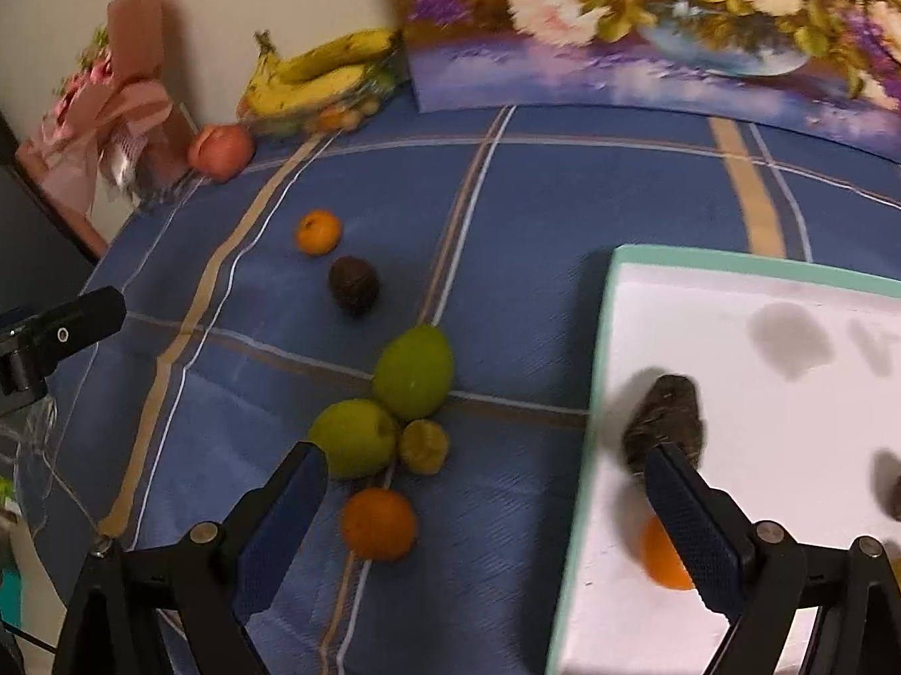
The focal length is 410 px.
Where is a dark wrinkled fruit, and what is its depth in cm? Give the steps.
Pixel: (352, 279)
Edges: (332, 295), (376, 273)
Apparent size = √((376 − 332)² + (295 − 273)²) = 49 px
True size ≈ 3.1 cm
Depth = focal length × true size ÷ apparent size = 410 × 3.1 ÷ 49 = 25.9 cm
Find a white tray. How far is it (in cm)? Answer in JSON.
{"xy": [832, 379], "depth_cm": 16.5}
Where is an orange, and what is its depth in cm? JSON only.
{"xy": [378, 526], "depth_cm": 15.8}
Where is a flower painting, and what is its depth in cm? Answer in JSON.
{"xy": [560, 19], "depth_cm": 27.8}
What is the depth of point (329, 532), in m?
0.184
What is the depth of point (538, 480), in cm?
18.1
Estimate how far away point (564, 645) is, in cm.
13.5
